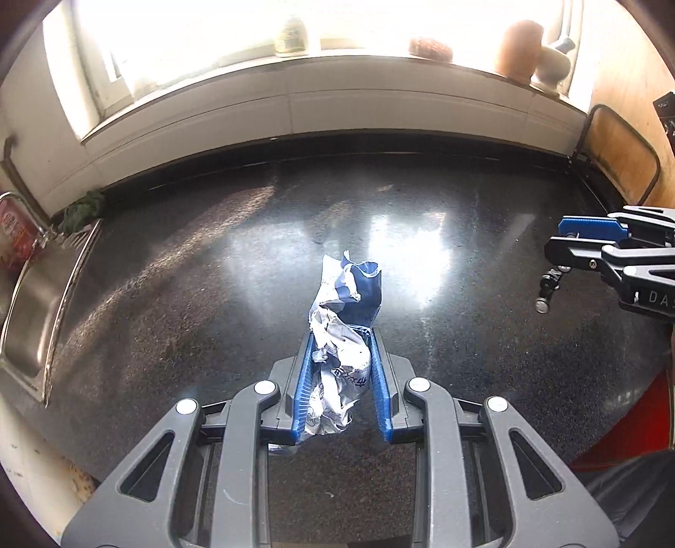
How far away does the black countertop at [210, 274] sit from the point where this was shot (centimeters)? 28.2 centimeters
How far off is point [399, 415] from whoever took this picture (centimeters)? 7.1 centimeters
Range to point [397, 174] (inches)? 14.8 inches
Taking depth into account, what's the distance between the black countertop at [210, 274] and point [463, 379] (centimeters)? 29.5 centimeters
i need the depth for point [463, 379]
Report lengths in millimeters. 207 millimeters
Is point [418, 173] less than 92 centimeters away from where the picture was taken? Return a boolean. true
